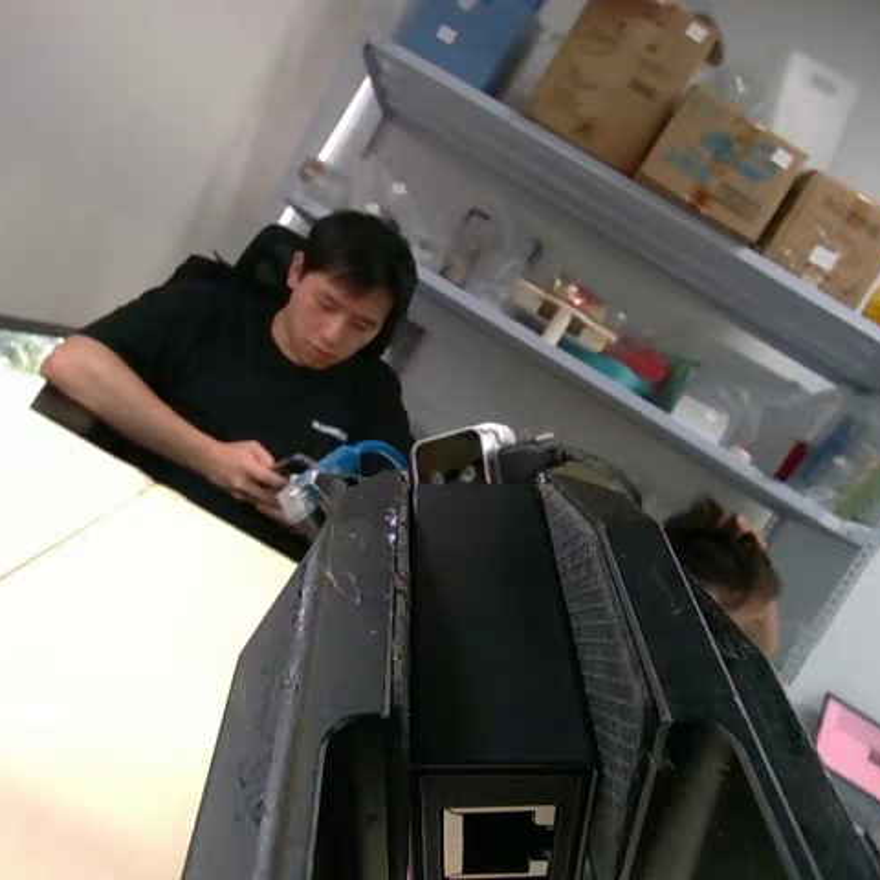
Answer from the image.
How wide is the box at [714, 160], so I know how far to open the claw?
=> 265 millimeters
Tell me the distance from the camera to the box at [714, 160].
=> 1392 millimeters
